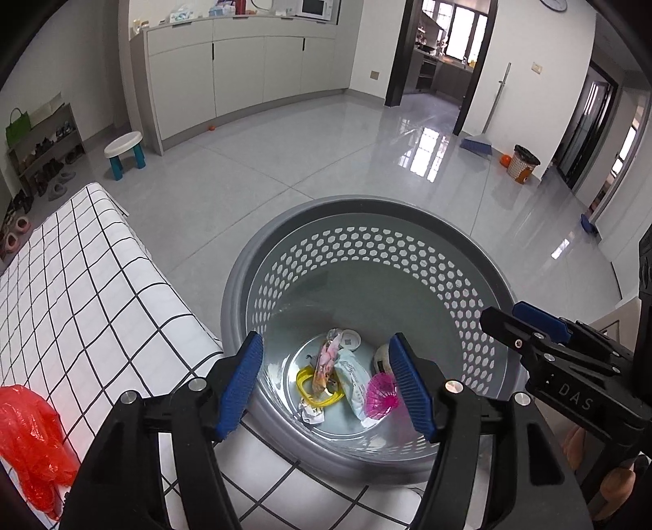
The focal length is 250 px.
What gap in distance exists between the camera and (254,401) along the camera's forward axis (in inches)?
4.90

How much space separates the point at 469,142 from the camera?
5.272 ft

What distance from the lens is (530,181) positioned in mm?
1646

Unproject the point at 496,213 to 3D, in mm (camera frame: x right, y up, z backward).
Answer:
(949, 333, -1132)

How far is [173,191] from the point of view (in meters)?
0.954

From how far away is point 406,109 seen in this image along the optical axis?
6.942ft

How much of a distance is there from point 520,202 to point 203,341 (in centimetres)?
191.1

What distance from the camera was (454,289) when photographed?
269mm

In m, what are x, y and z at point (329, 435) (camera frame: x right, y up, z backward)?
(0.005, -0.243, -0.319)

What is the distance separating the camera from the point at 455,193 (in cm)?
117.4

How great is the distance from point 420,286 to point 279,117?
175.0cm

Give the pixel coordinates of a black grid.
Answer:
[82,285]

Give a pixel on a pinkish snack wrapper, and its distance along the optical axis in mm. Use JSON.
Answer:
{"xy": [326, 359], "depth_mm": 365}

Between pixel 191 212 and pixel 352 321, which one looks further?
pixel 191 212

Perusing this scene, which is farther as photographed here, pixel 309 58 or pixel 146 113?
pixel 309 58

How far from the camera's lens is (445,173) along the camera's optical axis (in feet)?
4.285

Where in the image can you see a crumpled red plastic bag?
(29, 440)

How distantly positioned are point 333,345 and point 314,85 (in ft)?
7.513

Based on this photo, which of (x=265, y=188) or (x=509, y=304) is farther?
(x=265, y=188)

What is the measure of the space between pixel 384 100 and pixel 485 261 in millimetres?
2590

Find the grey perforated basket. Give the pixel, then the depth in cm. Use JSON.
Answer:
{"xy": [367, 261], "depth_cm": 31.7}
